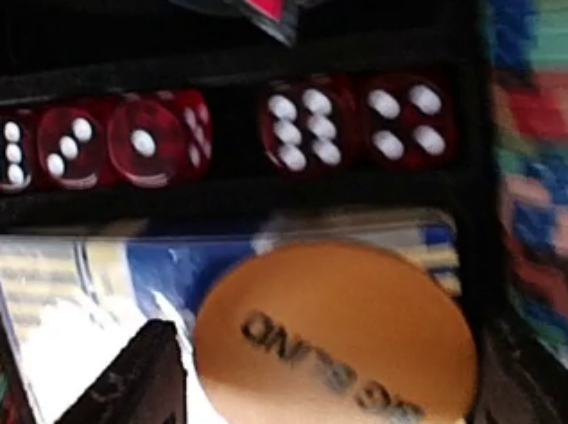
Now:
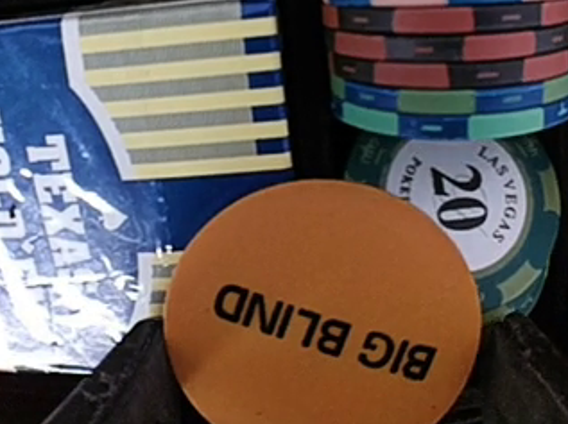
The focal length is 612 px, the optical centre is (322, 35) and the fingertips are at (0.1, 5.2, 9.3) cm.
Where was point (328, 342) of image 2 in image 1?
out of view
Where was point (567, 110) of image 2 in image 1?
out of view
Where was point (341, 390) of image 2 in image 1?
out of view
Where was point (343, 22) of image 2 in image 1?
[524, 253]
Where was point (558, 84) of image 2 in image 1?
out of view
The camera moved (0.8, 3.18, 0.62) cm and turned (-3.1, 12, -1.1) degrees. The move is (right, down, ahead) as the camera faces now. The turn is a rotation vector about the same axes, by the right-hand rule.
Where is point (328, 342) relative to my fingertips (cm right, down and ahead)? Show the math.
In image 1: out of view, so can't triangulate
Depth ≈ 8.2 cm
Right of the camera ≈ 0.1 cm
Down from the camera ≈ 4.5 cm
From the fingertips = (right, down, depth) − fingertips = (0.1, 4.5, 8.2) − (0.1, 5.2, 9.3) = (0.0, -0.7, -1.1) cm
Between the fingers? maybe
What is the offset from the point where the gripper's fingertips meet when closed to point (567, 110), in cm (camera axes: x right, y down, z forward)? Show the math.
In image 1: out of view, so can't triangulate
Depth ≈ 8.1 cm
Right of the camera ≈ 3.4 cm
Down from the camera ≈ 1.0 cm
From the fingertips = (right, down, depth) − fingertips = (3.4, 1.0, 8.1) − (0.1, 5.2, 9.3) = (3.3, -4.2, -1.2) cm
Between the fingers? no
